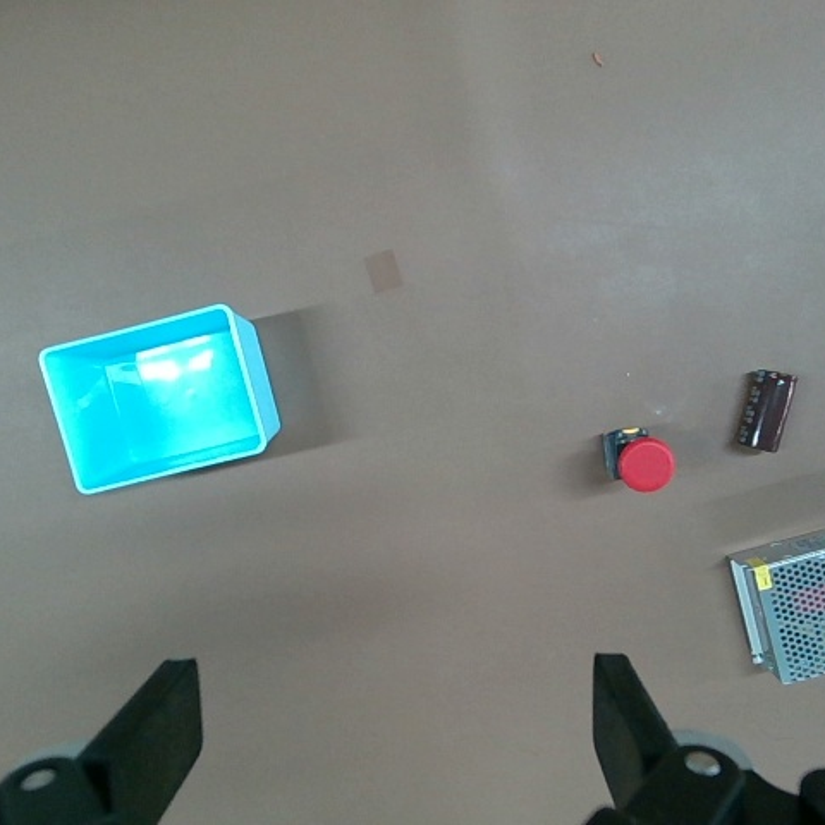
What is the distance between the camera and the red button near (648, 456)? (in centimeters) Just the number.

46.1

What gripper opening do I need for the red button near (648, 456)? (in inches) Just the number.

1.5

